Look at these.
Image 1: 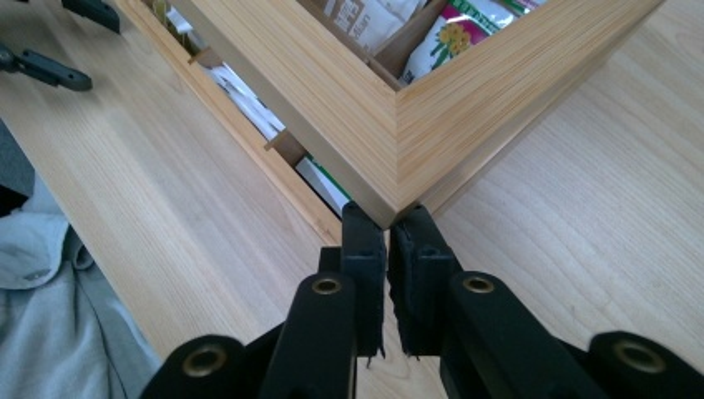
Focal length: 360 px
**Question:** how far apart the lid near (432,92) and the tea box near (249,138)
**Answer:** 12 cm.

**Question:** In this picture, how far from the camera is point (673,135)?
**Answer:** 24 cm.

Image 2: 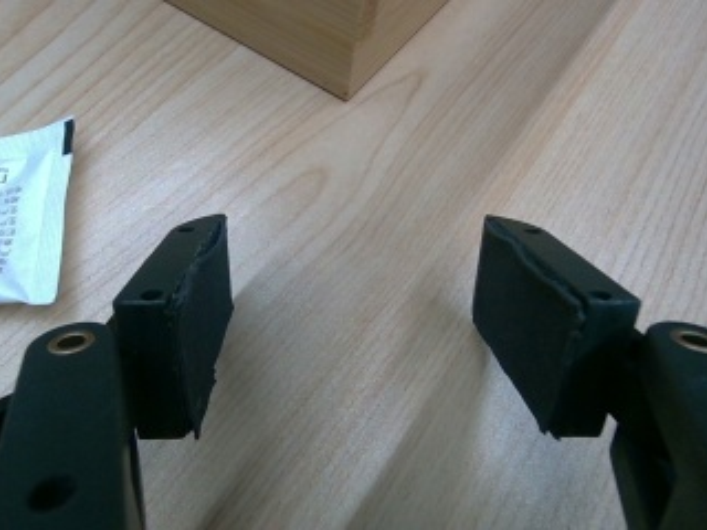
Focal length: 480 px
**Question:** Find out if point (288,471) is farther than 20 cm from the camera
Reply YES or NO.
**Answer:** NO.

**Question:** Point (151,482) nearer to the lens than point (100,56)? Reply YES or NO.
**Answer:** YES.

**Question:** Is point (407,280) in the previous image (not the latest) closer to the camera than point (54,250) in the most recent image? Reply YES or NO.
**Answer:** YES.

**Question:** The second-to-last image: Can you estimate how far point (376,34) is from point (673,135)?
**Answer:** 21 cm.

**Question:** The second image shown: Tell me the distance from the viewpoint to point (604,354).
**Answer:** 7 cm.

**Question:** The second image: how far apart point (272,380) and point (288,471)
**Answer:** 2 cm.

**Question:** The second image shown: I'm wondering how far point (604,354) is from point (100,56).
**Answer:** 15 cm.

